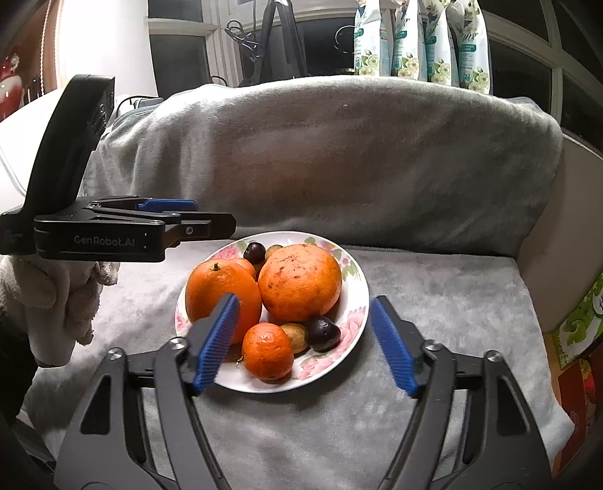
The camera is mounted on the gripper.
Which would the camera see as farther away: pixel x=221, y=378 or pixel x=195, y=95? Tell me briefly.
Depth comparison of pixel x=221, y=378 and pixel x=195, y=95: the farther is pixel x=195, y=95.
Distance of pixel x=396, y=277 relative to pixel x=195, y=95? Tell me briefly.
Going straight from pixel x=195, y=95 to pixel x=396, y=277 covers 12.7 inches.
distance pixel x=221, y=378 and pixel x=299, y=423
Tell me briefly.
The distance from pixel x=221, y=378 to pixel x=299, y=423 is 2.6 inches.
